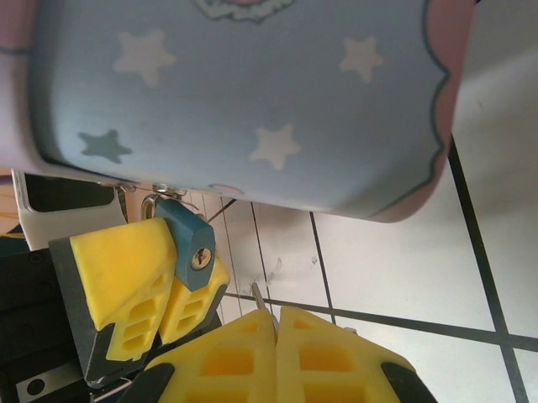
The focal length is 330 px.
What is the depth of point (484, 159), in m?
0.099
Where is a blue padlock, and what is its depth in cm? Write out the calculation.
Position in the image: (192, 243)
Endpoints: (174, 245), (213, 231)
Size in pixels = √((213 − 174)² + (245 − 231)²) = 41 px
Actual size ≈ 1.4 cm
Depth = focal length × actual size / size in pixels = 330 × 1.4 / 41 = 11.3 cm
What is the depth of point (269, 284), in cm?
27.8
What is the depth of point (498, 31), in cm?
9.1
